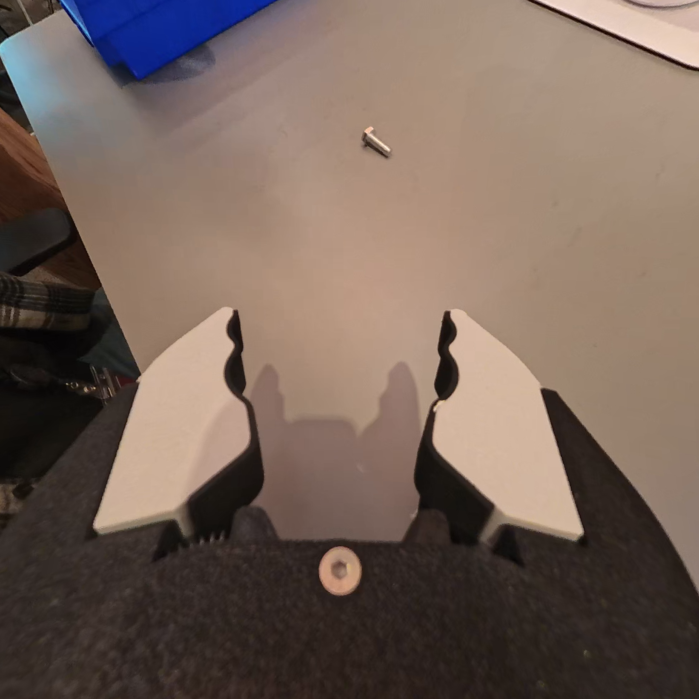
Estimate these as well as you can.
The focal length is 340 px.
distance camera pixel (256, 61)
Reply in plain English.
Seen from the camera, pixel (256, 61) lies at a depth of 14.9 inches.

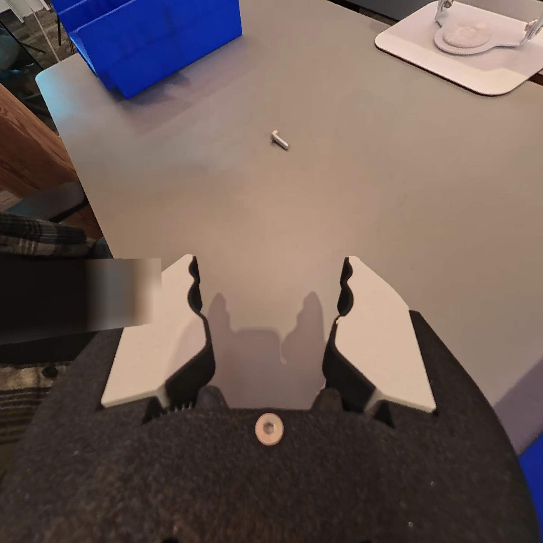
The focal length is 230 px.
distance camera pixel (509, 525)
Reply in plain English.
Seen from the camera, pixel (509, 525) lies at a depth of 1.6 inches.

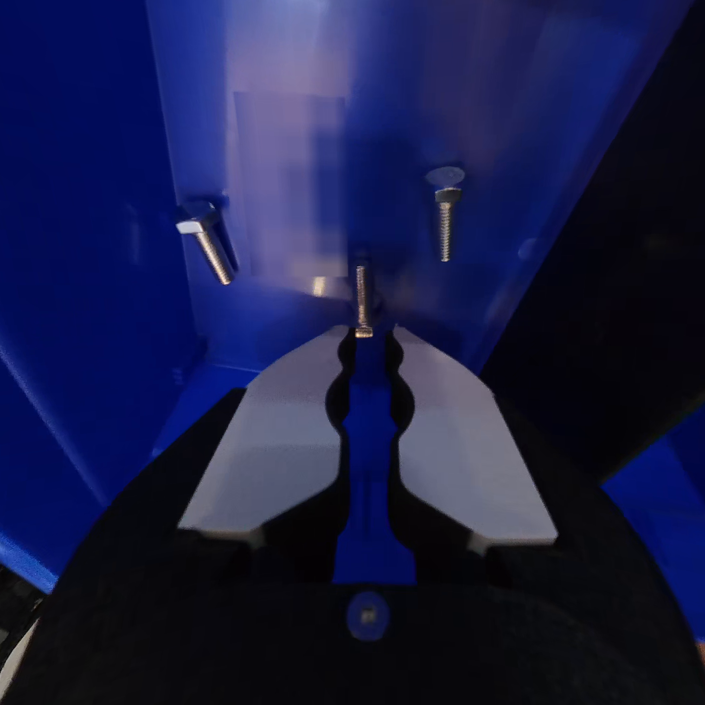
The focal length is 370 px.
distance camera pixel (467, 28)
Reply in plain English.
Seen from the camera, pixel (467, 28) lies at a depth of 3.9 inches.

